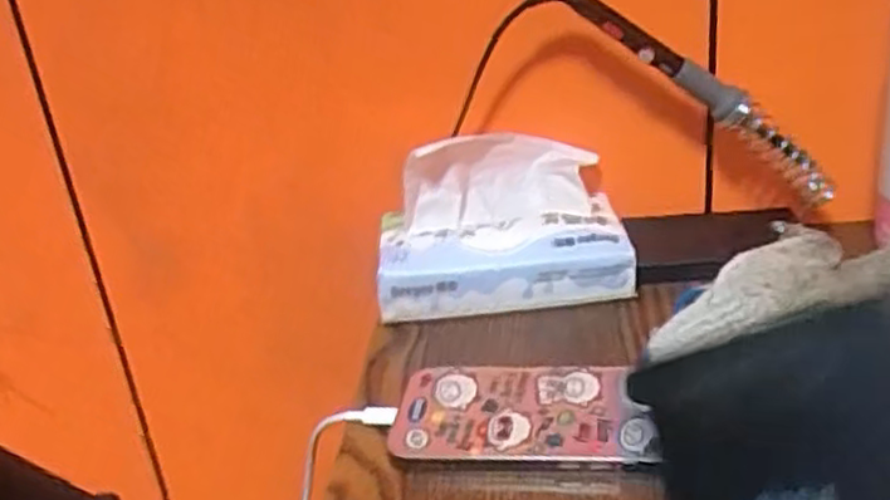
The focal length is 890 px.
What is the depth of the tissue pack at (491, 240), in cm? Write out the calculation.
Edge pixels: (378, 247), (634, 247)
Actual span ~ 16.0 cm
Apparent span = 634 - 378 = 256 px
Distance from the camera = focal length * actual span / apparent span = 890 * 16.0 / 256 = 55.6 cm
